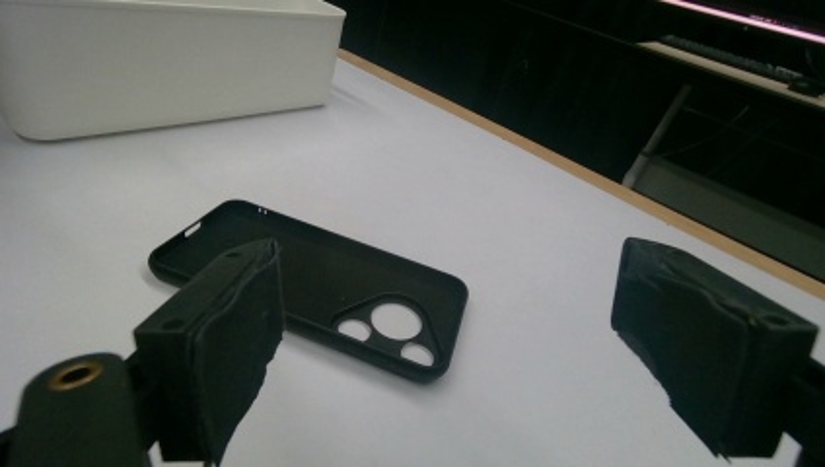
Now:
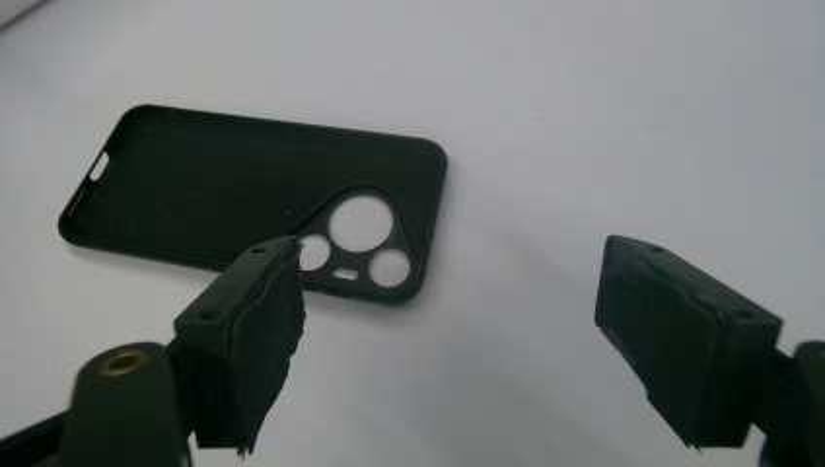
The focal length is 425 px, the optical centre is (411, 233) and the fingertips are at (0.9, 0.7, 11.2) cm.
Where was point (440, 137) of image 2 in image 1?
[463, 280]
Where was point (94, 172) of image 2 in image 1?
[188, 231]
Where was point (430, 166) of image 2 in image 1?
[456, 295]
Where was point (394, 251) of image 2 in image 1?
[421, 347]
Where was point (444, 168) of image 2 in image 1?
[466, 300]
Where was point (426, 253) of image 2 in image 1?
[450, 352]
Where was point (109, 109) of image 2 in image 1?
[217, 196]
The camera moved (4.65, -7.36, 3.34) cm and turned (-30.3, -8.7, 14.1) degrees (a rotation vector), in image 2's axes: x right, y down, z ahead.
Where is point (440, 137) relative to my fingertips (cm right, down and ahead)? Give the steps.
Match in image 1: (463, 280)
Lens distortion: small
Without the rotation = (463, 280) rotated by (30.3, 8.7, -14.1) degrees = (521, 17)
Shift in y = 17 - 137 = -120 px
Pixels from centre = 17 - 233 = -216 px
Depth = (focal length · move down - pixels from centre · move ahead) / shift = (425 · (-7.36) - (-216) · 3.34) / (-120) = (-3128 - (-721.44)) / (-120) = -2406.56 / (-120) = 20.1 cm
Right of the camera = (x - centre x) · depth / focal length = (440 - 411) · 20.1 / 425 = 1.4 cm
Down from the camera = (y - centre y) · depth / focal length = (137 - 233) · 20.1 / 425 = -4.5 cm
From the fingertips = (right, down, depth) - fingertips = (1.4, -4.5, 20.1) - (0.9, 0.7, 11.2) = (0.5, -5.2, 8.9) cm
Between the fingers? no
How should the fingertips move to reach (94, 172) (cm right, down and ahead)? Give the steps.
Match in image 1: (188, 231)
Lens distortion: small
Without the rotation = (188, 231) rotated by (30.3, 8.7, -14.1) degrees = (223, 48)
Shift in x = 223 - 94 = 129 px
Pixels from centre = 223 - 411 = -188 px
Depth = (focal length · move right - pixels from centre · move ahead) / shift = (425 · 4.65 - (-188) · 3.34) / 129 = (1976.25 - (-627.92)) / 129 = 2604.17 / 129 = 20.2 cm
Right of the camera ≈ -15.3 cm
Down from the camera ≈ -2.9 cm
From the fingertips = (right, down, depth) - fingertips = (-15.3, -2.9, 20.2) - (0.9, 0.7, 11.2) = (-16.2, -3.6, 9.0) cm
Between the fingers? no
